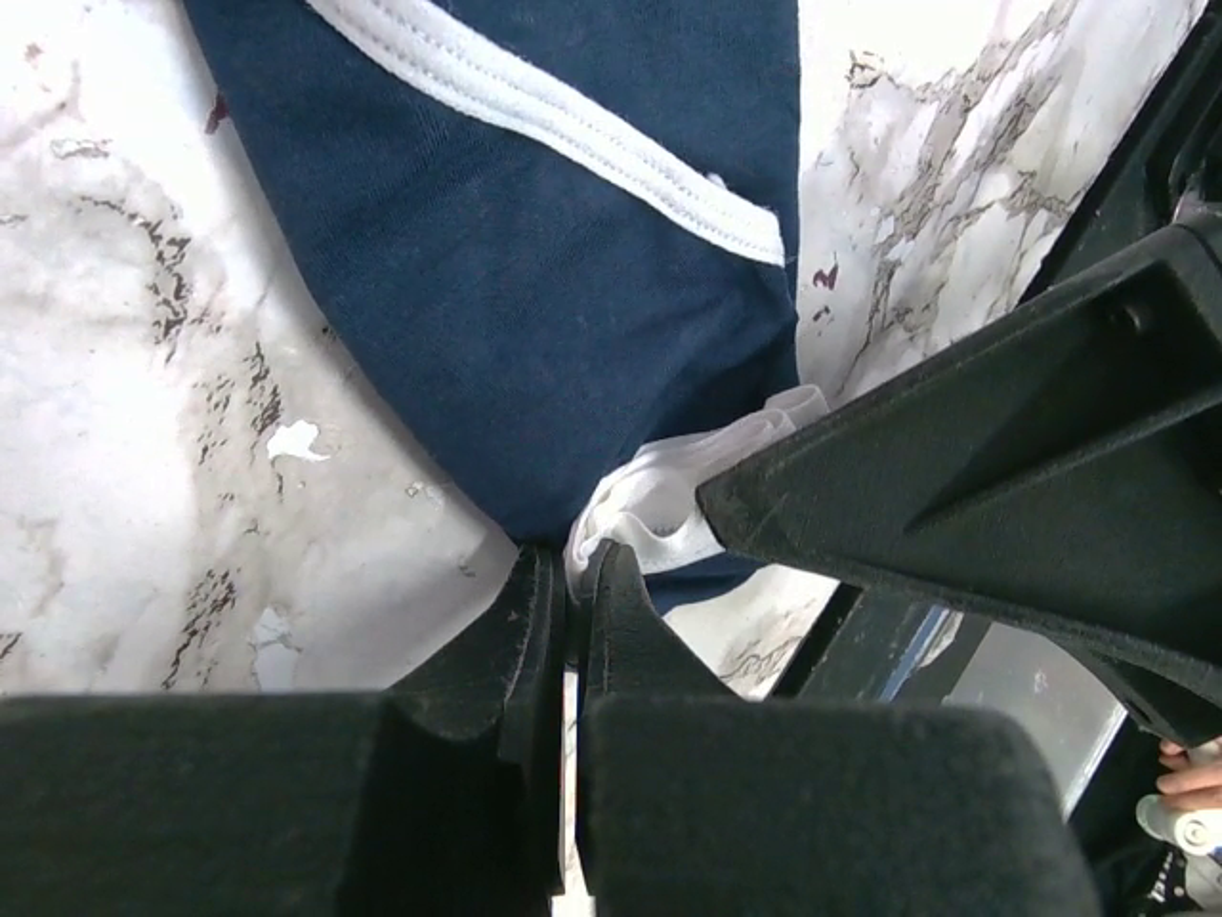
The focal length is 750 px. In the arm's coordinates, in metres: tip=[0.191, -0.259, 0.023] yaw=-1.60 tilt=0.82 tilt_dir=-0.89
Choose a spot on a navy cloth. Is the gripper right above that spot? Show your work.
Navy cloth: at (545, 329)
Spot straight below the gripper: (549, 541)
Error right in the picture ~ -0.006 m
Error up in the picture ~ 0.047 m
Picture right, in the arm's axes = (cos(yaw), sin(yaw)) = (cos(-1.60), sin(-1.60)) = (-0.029, -1.000)
Picture up, in the arm's axes = (-sin(yaw), cos(yaw)) = (1.000, -0.029)
Move = error right * picture right + error up * picture up = -0.006 * (-0.029, -1.000) + 0.047 * (1.000, -0.029) = (0.047, 0.005) m
Target = tip + move = (0.191, -0.259) + (0.047, 0.005) = (0.238, -0.254) m
Distance to move = sqrt(0.047**2 + 0.005**2) = 0.047 m
Lined up (within 0.02 m)? 0.047 >= 0.02, so no
